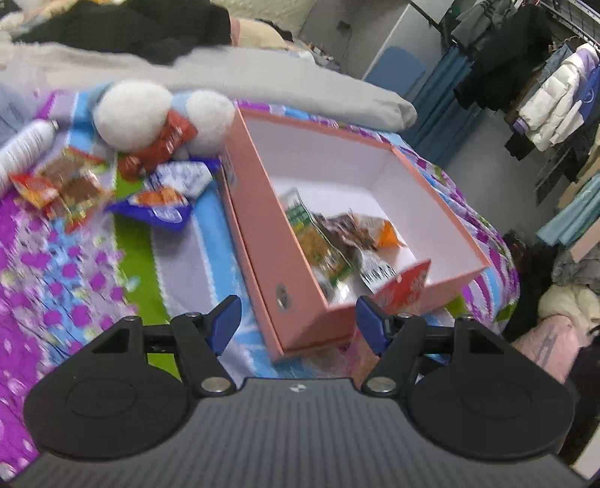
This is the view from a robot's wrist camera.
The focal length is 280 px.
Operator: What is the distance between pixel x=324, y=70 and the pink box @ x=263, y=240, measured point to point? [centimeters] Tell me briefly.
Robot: That's roughly 96.3cm.
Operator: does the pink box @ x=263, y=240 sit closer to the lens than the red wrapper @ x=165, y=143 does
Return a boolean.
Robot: True
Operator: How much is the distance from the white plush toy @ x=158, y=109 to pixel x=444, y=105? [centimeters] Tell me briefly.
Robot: Around 246.4cm, point to point.
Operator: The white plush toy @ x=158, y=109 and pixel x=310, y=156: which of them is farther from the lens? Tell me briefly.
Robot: pixel x=310, y=156
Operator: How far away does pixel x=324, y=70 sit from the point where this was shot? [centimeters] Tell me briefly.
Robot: Around 96.9cm.
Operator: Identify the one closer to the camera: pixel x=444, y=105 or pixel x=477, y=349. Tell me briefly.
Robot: Pixel x=477, y=349, by the look of it.
